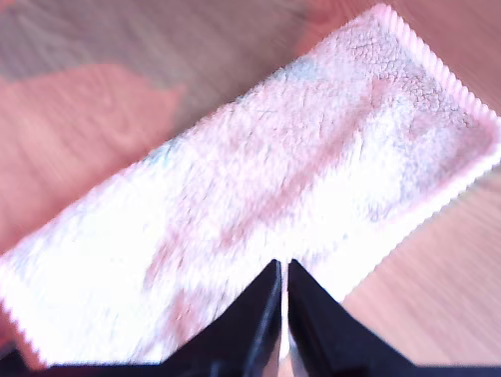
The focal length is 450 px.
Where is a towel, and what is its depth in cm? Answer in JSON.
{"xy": [280, 177], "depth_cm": 26.5}
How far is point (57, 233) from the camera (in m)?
0.245
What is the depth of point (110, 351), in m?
0.235
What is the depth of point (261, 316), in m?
0.095
